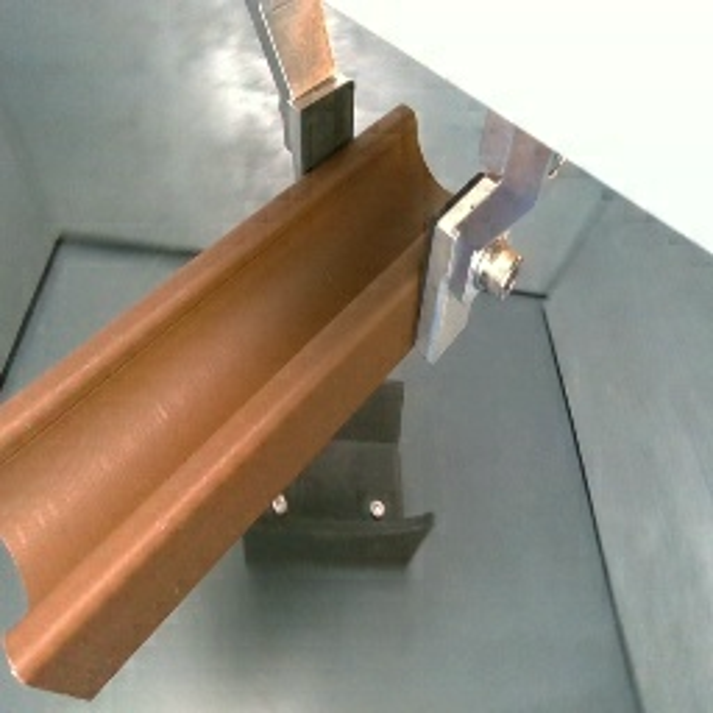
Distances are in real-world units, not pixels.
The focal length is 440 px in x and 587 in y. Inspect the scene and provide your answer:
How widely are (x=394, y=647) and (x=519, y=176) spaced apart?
0.898 ft

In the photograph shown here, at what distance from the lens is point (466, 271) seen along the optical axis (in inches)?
4.37

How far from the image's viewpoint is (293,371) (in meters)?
0.107

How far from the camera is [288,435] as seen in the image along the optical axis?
0.109 meters

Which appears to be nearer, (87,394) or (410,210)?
(87,394)

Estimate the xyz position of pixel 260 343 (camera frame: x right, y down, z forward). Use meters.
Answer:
(-0.025, -0.003, 0.125)

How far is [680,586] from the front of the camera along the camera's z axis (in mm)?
316

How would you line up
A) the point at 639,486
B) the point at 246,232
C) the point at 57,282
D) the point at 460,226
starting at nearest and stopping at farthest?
the point at 460,226 → the point at 246,232 → the point at 639,486 → the point at 57,282

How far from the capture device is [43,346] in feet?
1.201

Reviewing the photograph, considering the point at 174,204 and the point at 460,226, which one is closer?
the point at 460,226

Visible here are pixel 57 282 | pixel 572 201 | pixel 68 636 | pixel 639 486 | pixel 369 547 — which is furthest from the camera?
pixel 572 201

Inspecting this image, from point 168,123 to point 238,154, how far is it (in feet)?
0.220

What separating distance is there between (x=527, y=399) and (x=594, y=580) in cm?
12.9

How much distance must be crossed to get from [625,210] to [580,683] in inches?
13.85

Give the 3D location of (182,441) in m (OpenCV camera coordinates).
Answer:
(-0.043, 0.016, 0.112)

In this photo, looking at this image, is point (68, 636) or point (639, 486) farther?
point (639, 486)

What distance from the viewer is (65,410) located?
0.106 metres

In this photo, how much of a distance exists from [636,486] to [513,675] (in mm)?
157

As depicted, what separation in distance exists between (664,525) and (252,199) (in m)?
0.412

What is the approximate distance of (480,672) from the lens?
306 millimetres

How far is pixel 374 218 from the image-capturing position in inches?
5.88

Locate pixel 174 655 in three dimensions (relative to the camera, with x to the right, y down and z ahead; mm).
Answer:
(-114, 146, 283)

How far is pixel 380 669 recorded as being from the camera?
298 mm
